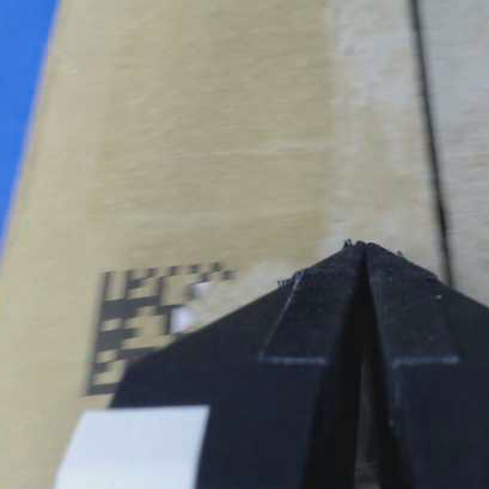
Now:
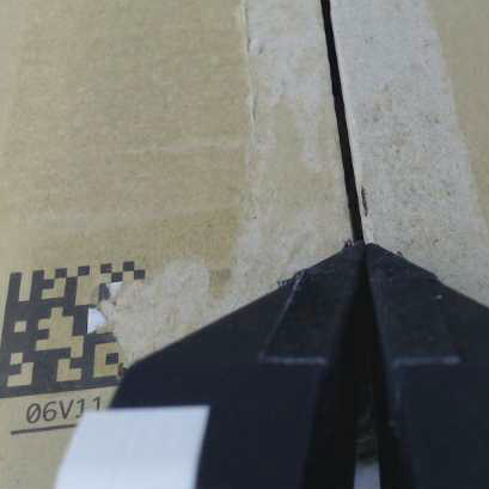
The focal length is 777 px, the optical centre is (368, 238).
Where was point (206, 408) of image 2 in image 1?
on the gripper
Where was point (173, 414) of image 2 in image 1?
on the gripper
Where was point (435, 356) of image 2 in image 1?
on the gripper
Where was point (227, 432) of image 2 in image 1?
on the gripper
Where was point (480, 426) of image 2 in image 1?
on the gripper
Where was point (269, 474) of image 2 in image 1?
on the gripper
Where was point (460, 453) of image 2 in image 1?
on the gripper
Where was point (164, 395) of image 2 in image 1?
on the gripper
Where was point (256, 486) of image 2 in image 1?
on the gripper
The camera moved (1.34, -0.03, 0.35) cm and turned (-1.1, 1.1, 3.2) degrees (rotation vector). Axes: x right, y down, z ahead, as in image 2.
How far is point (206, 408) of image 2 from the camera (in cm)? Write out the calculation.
Same point in image 1: it moves with the camera, so can't triangulate
Depth ≈ 8.6 cm
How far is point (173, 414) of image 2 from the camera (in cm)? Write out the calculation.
Same point in image 1: it moves with the camera, so can't triangulate
Depth ≈ 8.4 cm
